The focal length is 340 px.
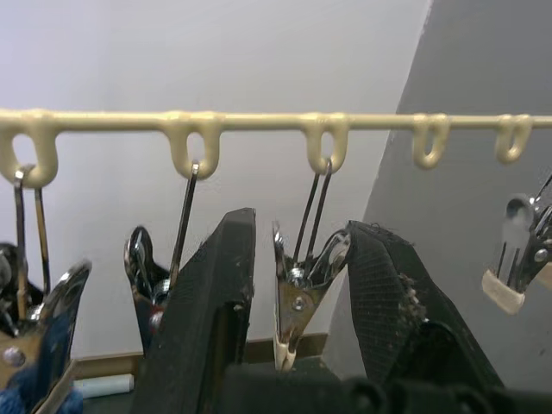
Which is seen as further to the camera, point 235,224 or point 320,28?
point 320,28

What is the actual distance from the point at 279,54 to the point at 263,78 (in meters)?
0.046

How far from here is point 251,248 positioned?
8.1cm

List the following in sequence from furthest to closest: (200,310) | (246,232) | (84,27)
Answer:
(84,27) > (246,232) > (200,310)

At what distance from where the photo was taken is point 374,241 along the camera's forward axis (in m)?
0.086

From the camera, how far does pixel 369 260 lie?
0.277 feet

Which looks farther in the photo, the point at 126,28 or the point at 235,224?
the point at 126,28

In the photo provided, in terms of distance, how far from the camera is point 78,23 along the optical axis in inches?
18.57

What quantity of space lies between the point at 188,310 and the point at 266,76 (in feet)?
1.855

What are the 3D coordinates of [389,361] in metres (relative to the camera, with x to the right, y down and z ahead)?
(0.024, 0.031, 0.068)

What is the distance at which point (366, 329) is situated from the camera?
3.09 inches

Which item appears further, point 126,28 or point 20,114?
point 126,28

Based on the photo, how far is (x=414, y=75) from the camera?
0.695m

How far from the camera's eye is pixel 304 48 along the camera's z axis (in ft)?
1.889

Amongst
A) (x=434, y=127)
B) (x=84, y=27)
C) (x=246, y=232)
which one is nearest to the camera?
(x=246, y=232)

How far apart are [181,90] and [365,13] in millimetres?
351

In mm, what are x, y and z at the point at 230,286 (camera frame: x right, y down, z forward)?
(-8, 16, 68)

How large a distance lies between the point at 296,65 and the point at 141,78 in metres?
0.252

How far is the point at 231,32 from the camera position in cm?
53.1

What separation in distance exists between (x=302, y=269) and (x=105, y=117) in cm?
9.0

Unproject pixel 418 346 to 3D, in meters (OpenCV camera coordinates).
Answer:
(0.028, 0.027, 0.064)

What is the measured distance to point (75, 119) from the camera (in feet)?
0.308

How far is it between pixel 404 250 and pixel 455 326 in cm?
2.1
